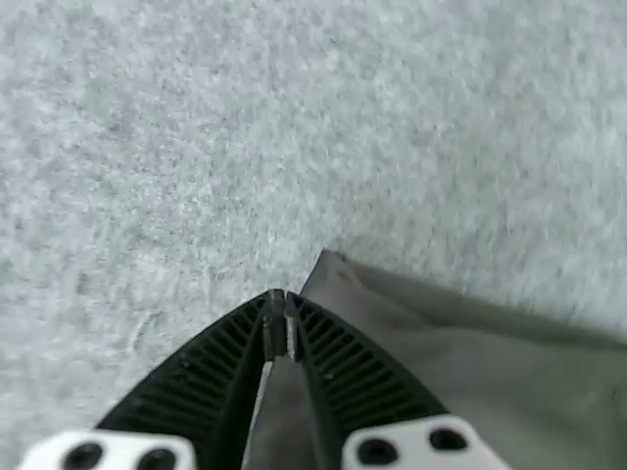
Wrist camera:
(1) For this image, is the spot at pixel (527, 173) less than 500 mm away from the camera?
Solution: Yes.
(2) Is the camera closer to the spot at pixel (547, 153) than to the spot at pixel (123, 433)?
Solution: No.
(3) I'd like to know which is nearer the camera: the spot at pixel (512, 334) or the spot at pixel (370, 23).
Solution: spot at pixel (370, 23)
(4) Distance from camera to the spot at pixel (454, 374): does it exceed 100 mm?
Solution: Yes.
(5) Is the spot at pixel (280, 236) nearer than 400 mm to the camera or not?
Solution: Yes.
